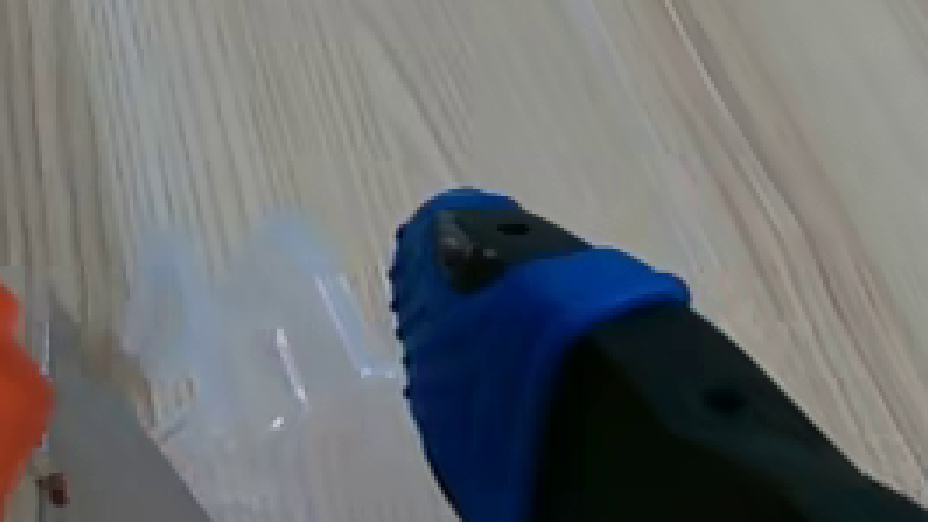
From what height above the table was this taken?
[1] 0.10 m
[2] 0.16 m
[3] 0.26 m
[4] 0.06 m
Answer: 3
